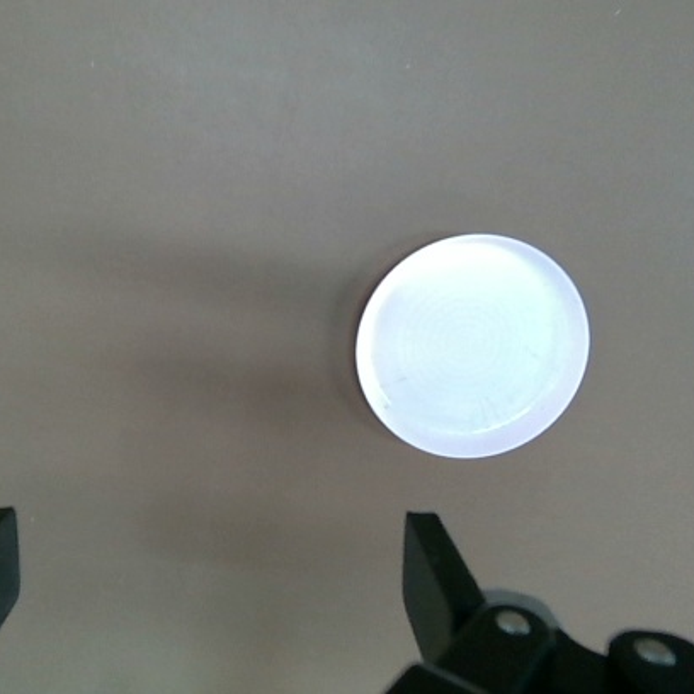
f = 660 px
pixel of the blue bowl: No blue bowl in this image.
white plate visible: Yep.
